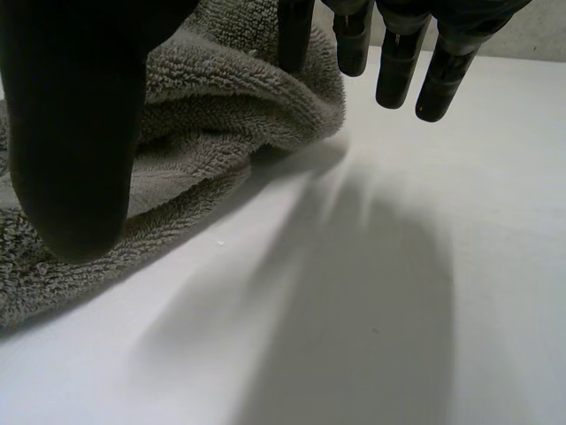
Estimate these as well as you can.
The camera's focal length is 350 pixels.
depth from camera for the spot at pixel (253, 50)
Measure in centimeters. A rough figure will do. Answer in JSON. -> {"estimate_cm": 22}
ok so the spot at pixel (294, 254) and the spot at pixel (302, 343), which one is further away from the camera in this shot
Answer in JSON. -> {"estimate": "spot at pixel (294, 254)"}
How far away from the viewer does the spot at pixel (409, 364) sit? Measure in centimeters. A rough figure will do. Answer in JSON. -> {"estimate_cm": 13}
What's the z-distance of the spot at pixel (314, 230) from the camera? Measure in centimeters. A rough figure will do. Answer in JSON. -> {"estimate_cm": 20}
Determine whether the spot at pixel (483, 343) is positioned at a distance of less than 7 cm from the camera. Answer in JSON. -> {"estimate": false}
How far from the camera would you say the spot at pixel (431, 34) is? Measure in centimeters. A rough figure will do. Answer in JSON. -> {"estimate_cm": 62}
